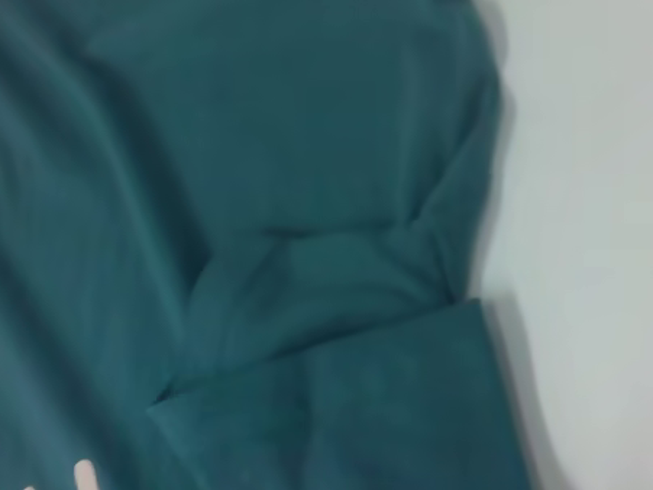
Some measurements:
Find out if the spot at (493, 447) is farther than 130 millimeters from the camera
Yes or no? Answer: Yes.
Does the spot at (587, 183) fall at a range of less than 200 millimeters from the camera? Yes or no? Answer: No.
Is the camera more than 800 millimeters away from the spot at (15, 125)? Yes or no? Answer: No.
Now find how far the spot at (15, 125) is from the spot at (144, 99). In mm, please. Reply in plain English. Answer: Roughly 87 millimeters.
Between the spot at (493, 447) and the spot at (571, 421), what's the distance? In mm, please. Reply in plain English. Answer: I get 22 millimeters.
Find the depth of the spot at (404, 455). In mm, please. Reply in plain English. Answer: About 252 millimeters.
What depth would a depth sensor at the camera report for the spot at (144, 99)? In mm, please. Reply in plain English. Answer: Approximately 381 millimeters.
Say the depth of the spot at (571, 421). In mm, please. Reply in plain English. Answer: It's roughly 237 millimeters from the lens.
